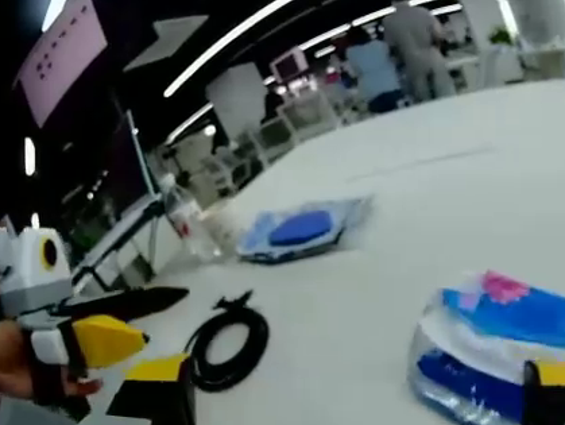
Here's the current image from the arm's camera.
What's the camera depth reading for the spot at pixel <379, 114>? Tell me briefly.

Somewhere near 249 centimeters.

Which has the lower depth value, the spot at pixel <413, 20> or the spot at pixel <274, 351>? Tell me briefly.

Pretty sure it's the spot at pixel <274, 351>.

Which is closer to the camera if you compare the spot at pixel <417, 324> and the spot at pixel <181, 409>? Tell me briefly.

The spot at pixel <181, 409> is closest.

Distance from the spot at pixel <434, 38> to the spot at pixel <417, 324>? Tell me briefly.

roughly 271 centimeters

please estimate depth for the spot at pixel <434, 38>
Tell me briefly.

Close to 196 centimeters.

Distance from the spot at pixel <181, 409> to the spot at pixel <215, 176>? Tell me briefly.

Just about 404 centimeters.

